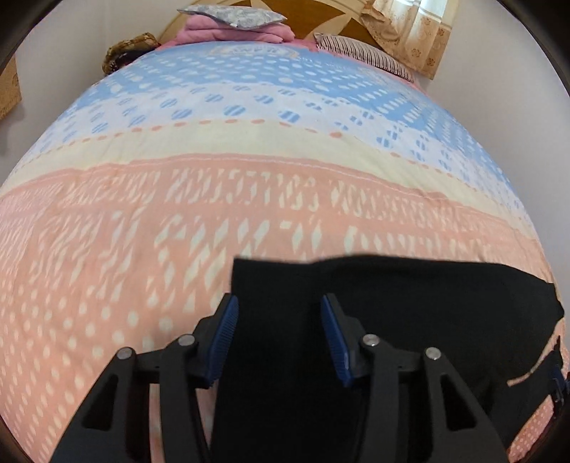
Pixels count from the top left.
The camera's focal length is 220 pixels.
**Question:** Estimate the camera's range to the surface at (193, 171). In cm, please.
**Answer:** 18.4

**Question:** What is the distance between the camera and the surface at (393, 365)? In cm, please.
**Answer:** 5.9

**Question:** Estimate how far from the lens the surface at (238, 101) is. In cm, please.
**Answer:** 26.3

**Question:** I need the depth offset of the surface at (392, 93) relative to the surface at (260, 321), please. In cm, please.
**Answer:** 38.2

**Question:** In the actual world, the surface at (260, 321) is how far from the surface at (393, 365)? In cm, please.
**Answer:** 7.9

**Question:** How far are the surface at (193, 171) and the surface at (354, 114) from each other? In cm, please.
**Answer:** 28.6

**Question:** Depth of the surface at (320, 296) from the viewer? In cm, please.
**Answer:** 13.2

